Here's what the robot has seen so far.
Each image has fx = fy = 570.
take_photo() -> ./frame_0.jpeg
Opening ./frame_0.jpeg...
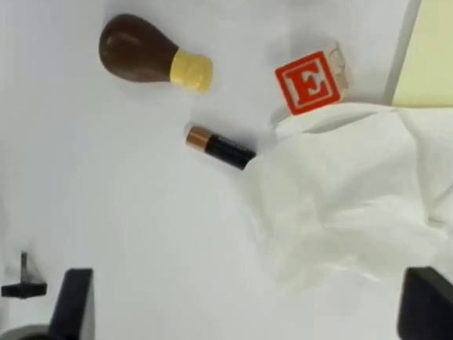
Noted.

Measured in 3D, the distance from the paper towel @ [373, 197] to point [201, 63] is 5.4 in.
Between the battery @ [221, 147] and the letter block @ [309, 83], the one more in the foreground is the letter block.
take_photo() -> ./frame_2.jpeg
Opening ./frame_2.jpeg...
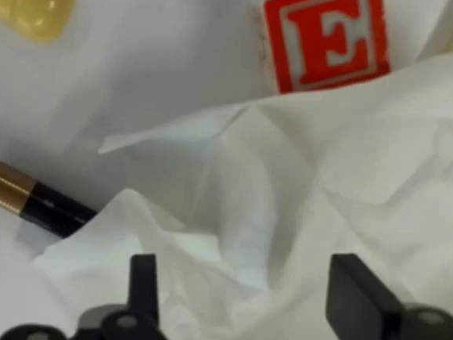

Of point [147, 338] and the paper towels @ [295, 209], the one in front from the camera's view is point [147, 338].
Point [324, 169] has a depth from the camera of 6.8 in.
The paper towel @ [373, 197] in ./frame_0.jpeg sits 14.5 in from the camera.
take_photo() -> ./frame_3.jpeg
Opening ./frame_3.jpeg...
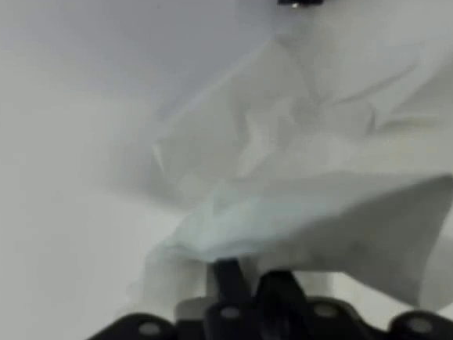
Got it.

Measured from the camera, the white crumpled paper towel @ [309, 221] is 5.7 in away.
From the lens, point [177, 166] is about 8.3 in away.
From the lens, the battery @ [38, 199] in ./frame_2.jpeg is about 7.4 in away.
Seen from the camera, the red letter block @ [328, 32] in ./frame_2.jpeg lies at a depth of 6.3 in.
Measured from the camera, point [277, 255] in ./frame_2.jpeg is 7.1 in away.
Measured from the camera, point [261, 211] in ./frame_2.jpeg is 6.7 in away.
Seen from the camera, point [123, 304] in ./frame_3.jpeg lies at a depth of 9.0 in.
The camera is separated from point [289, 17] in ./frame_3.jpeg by 7.8 in.
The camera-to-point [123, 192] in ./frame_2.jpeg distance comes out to 7.1 in.
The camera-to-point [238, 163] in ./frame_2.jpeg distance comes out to 6.5 in.
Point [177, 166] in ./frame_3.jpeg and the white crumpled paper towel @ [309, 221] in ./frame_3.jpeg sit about 3.0 in from each other.
